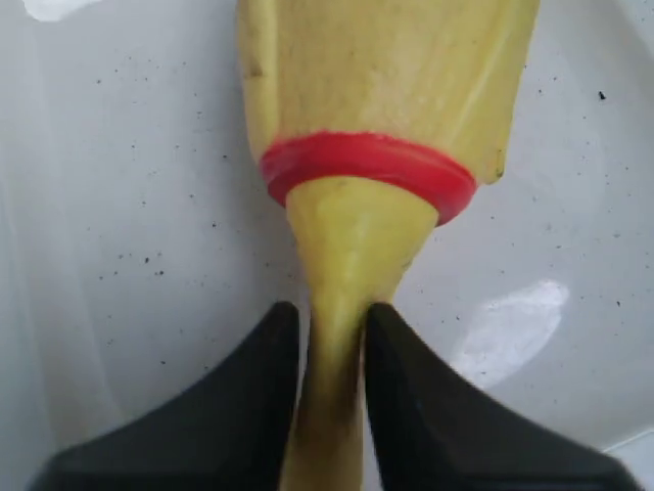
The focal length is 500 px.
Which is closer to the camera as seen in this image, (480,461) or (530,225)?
(480,461)

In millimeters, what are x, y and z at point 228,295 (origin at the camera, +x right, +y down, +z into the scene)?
(-34, 25, 177)

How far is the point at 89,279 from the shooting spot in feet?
0.59

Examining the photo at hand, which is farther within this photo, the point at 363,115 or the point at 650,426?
the point at 650,426

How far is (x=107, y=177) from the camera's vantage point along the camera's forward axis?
0.616 ft

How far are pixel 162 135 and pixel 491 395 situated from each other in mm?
149

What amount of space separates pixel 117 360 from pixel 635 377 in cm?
17.0

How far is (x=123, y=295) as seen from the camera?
0.18m

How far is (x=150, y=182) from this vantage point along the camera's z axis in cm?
18.7

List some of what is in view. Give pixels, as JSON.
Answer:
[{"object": "red neck band", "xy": [368, 165]}]

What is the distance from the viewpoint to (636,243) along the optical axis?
0.583 ft

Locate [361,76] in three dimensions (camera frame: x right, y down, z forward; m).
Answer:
(0.008, -0.033, 0.112)

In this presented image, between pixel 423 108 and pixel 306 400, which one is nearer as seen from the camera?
pixel 306 400

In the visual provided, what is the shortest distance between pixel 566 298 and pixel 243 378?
135 mm

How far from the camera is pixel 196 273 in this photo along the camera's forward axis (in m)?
0.18

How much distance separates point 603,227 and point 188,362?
15.3cm

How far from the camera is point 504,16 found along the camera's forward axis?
0.12m

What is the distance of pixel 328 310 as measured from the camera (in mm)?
115
